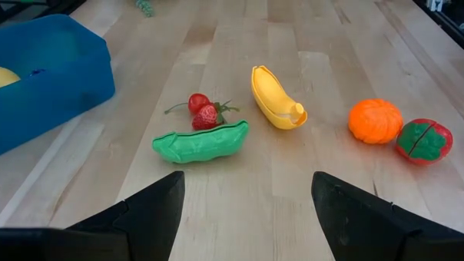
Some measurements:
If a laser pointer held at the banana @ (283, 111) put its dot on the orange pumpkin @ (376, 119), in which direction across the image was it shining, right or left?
right

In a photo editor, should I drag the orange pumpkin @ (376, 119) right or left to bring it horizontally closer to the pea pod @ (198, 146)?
left

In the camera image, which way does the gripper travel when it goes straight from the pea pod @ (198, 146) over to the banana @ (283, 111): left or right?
right

